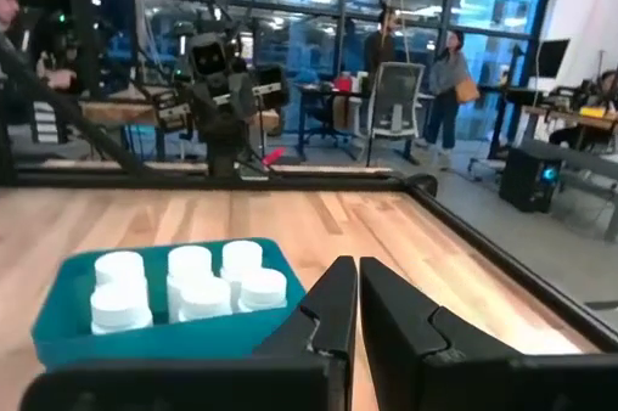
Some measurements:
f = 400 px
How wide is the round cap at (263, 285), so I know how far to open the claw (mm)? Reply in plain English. For the round cap at (263, 285), the width is 35 millimeters.
